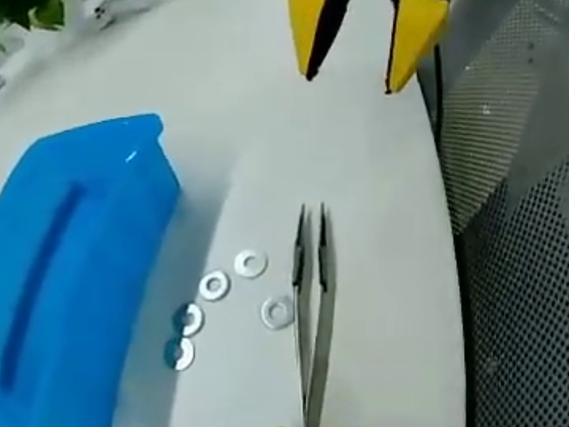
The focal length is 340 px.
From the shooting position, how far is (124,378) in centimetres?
13.9

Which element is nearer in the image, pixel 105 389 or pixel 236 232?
pixel 105 389

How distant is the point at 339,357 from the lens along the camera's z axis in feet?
0.434

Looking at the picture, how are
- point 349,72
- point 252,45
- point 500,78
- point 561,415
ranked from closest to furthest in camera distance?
point 561,415 < point 500,78 < point 349,72 < point 252,45

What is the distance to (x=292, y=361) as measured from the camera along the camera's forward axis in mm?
134

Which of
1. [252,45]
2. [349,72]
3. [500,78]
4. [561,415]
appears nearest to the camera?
[561,415]

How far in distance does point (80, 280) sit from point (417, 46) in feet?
0.545

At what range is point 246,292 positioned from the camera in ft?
0.516

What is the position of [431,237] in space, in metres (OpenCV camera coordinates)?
(0.075, 0.011, 0.160)

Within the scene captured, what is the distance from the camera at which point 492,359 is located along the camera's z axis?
151 millimetres

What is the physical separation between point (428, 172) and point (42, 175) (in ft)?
0.841

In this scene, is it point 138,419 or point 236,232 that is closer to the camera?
point 138,419

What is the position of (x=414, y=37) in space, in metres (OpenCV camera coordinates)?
(0.051, -0.076, 0.119)

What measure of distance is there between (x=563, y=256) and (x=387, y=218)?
0.357 feet

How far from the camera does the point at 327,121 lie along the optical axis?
22.3 centimetres

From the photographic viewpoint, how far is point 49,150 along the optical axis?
0.191 metres

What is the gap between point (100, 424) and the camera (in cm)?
11.6

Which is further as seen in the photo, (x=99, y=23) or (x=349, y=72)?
(x=99, y=23)

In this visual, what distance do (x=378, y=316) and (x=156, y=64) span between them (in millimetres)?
343

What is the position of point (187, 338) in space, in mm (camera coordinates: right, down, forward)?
(-47, 58, 147)

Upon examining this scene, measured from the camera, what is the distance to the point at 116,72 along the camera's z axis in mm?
348

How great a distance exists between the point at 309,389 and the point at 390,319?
0.047m

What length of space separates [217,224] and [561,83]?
0.757 feet
